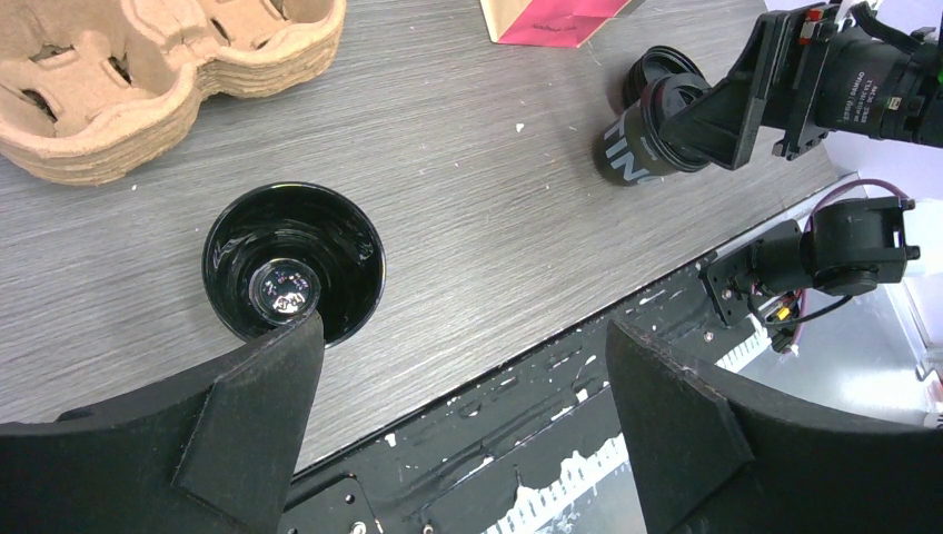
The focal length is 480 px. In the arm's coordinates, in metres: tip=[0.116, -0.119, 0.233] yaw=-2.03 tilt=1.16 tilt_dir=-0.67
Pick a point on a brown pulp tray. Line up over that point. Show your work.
Brown pulp tray: pixel (116, 63)
Spot straight below the gripper: (332, 360)
Error right in the image ≈ -0.148 m
Error up in the image ≈ 0.170 m
Image right, in the arm's axes = (cos(yaw), sin(yaw)) = (cos(-2.03), sin(-2.03)) = (-0.443, -0.896)
Image up, in the arm's axes = (-sin(yaw), cos(yaw)) = (0.896, -0.443)
Move = error right · image right + error up · image up = -0.148 · (-0.443, -0.896) + 0.170 · (0.896, -0.443) = (0.218, 0.057) m
Goal = tip + move = (0.116, -0.119) + (0.218, 0.057) = (0.334, -0.062) m
Length of the move = √(0.218² + 0.057²) = 0.225 m
Lined up before the move (within 0.02 m)? 0.225 ≥ 0.02, so no
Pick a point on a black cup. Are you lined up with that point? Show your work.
Black cup: pixel (293, 249)
Spot straight below the gripper: (332, 360)
Error right in the image ≈ -0.037 m
Error up in the image ≈ 0.064 m
Image right, in the arm's axes = (cos(yaw), sin(yaw)) = (cos(-2.03), sin(-2.03)) = (-0.443, -0.896)
Image up, in the arm's axes = (-sin(yaw), cos(yaw)) = (0.896, -0.443)
Move = error right · image right + error up · image up = -0.037 · (-0.443, -0.896) + 0.064 · (0.896, -0.443) = (0.074, 0.005) m
Goal = tip + move = (0.116, -0.119) + (0.074, 0.005) = (0.190, -0.114) m
Length of the move = √(0.074² + 0.005²) = 0.074 m
Lined up (within 0.02 m)? 0.074 ≥ 0.02, so no
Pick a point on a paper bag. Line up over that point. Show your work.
Paper bag: pixel (542, 22)
Spot straight below the gripper: (332, 360)
Error right in the image ≈ 0.161 m
Error up in the image ≈ 0.310 m
Image right, in the arm's axes = (cos(yaw), sin(yaw)) = (cos(-2.03), sin(-2.03)) = (-0.443, -0.896)
Image up, in the arm's axes = (-sin(yaw), cos(yaw)) = (0.896, -0.443)
Move = error right · image right + error up · image up = 0.161 · (-0.443, -0.896) + 0.310 · (0.896, -0.443) = (0.206, -0.282) m
Goal = tip + move = (0.116, -0.119) + (0.206, -0.282) = (0.322, -0.401) m
Length of the move = √(0.206² + (-0.282)²) = 0.349 m
Lined up before the move (within 0.02 m)? 0.349 ≥ 0.02, so no
